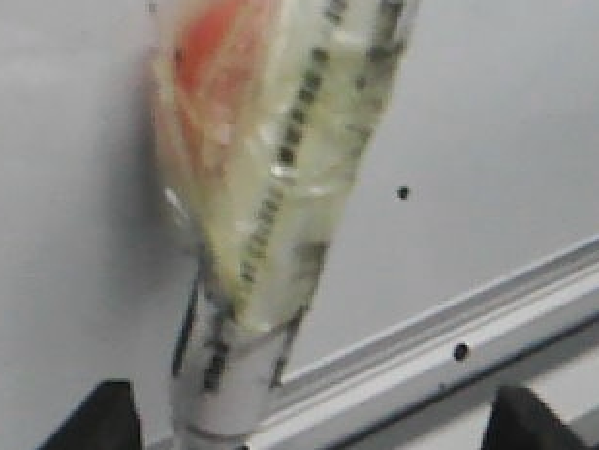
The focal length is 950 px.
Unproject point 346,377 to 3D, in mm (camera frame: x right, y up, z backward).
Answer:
(9, -28, -179)

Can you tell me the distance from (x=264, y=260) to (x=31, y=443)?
57 mm

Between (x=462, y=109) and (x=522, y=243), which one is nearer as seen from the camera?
(x=462, y=109)

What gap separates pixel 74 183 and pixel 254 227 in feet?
0.086

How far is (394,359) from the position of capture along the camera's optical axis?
7.20 inches

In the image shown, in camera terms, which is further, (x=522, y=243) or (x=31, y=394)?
(x=522, y=243)

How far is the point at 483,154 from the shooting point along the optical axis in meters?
0.158

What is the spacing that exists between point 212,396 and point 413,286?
5.5 cm

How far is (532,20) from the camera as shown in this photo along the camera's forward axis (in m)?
0.144

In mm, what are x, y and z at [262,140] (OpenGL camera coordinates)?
(-4, 10, -109)

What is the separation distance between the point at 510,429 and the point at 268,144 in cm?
4.1

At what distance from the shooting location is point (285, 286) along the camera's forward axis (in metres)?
0.119

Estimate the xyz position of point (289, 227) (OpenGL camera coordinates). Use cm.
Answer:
(-0.1, 0.0, -11.4)

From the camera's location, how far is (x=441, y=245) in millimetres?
168

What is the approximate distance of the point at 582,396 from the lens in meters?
0.234

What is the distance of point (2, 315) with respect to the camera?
131 mm

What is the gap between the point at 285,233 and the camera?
0.114 metres

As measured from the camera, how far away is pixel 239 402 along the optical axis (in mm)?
128

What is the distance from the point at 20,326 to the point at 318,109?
5.6 cm

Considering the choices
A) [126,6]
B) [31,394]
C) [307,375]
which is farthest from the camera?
[307,375]

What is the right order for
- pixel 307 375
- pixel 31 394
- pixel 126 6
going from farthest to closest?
1. pixel 307 375
2. pixel 31 394
3. pixel 126 6

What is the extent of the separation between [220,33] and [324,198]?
0.023 meters

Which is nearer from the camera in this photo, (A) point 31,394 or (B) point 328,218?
(B) point 328,218
